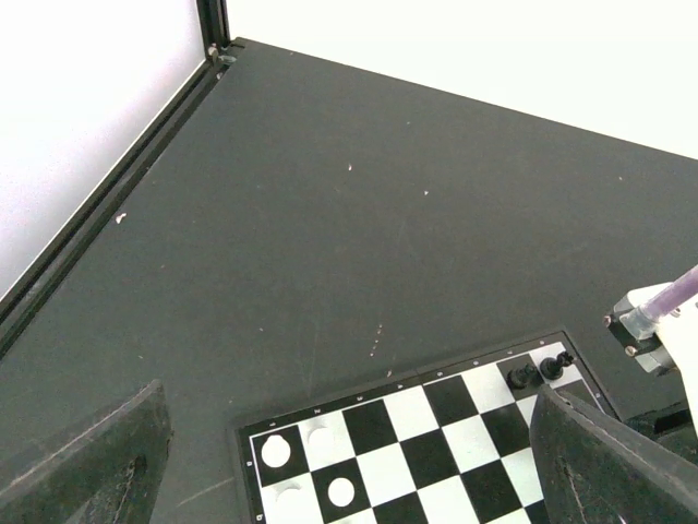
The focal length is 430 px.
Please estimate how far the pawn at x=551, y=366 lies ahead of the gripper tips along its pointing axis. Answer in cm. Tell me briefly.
19.2 centimetres or so.
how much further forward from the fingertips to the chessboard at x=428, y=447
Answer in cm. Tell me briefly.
13.9 centimetres more.
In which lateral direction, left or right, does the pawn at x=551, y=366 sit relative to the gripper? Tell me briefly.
That's right.
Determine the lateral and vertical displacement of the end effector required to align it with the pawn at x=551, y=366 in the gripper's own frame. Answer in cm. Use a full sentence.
Move the gripper 15.1 centimetres to the right and 14.1 centimetres down.
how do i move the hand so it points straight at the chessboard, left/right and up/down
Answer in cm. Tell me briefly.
5.1 centimetres to the right and 16.8 centimetres down.
